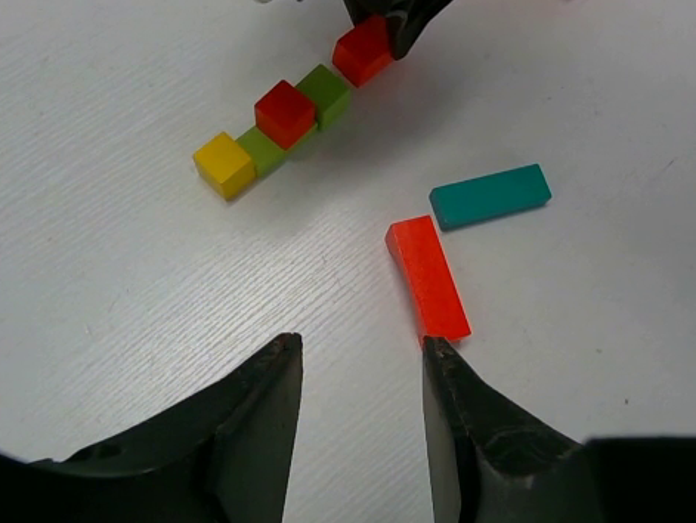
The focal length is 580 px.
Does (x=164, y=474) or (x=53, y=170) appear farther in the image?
(x=53, y=170)

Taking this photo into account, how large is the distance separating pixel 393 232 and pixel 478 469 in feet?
0.904

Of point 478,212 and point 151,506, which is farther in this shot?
point 478,212

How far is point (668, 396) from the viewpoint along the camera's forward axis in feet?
1.148

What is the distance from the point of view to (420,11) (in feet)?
1.094

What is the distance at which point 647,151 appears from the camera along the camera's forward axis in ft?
1.316

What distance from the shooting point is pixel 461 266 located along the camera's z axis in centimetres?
36.2

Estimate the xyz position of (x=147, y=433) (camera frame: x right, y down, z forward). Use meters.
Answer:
(-0.029, 0.025, 0.085)

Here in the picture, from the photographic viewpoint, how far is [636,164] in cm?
39.7

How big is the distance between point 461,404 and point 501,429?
0.012 meters

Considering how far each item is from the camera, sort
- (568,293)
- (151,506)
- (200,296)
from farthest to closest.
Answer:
(568,293), (200,296), (151,506)

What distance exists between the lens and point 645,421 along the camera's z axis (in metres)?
0.344

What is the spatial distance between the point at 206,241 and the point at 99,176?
0.247 feet

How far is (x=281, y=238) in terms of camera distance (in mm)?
356

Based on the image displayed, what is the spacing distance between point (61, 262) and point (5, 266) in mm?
30

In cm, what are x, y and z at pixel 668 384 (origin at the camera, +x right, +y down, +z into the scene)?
(20.3, 7.8, 35.2)

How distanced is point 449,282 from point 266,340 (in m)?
0.111

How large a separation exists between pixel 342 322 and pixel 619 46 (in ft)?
0.972

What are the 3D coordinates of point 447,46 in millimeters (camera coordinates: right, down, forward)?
(70, -151, 409)

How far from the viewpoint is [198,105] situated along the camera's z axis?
377 millimetres

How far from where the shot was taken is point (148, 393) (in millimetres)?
323

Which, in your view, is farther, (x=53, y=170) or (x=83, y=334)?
(x=53, y=170)

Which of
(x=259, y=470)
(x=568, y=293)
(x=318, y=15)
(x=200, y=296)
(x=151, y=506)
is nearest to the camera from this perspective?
(x=151, y=506)
